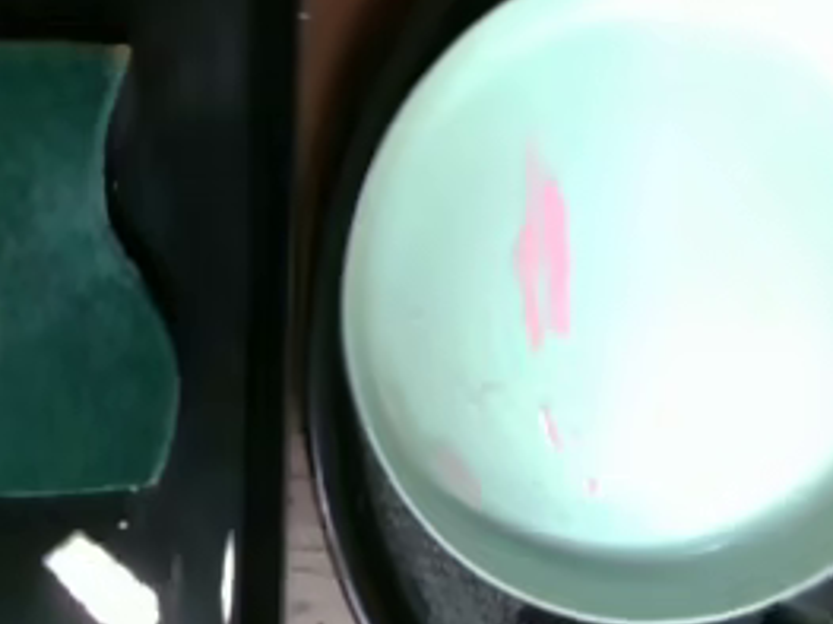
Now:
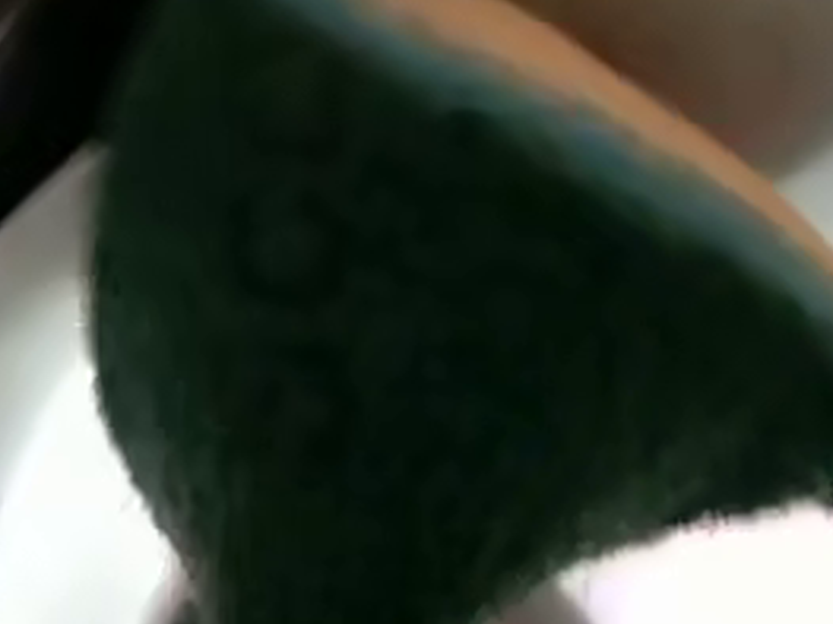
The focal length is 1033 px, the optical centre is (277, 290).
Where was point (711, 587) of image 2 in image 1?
[638, 248]
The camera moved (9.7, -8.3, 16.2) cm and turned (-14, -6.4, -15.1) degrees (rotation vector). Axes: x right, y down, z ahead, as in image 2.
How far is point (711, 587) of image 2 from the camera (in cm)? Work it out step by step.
Match in image 1: (638, 248)
Lens distortion: small
Corrected for the turn = (638, 248) rotated by (14, 6.4, 15.1) degrees = (819, 103)
Shift in y = 103 - 587 = -484 px
Pixels from centre = 103 - 290 = -187 px
Depth = (focal length · move down - pixels from centre · move ahead) / shift = (1033 · (-8.3) - (-187) · 16.2) / (-484) = (-8573.9 - (-3029.4)) / (-484) = -5544.5 / (-484) = 11.5 cm
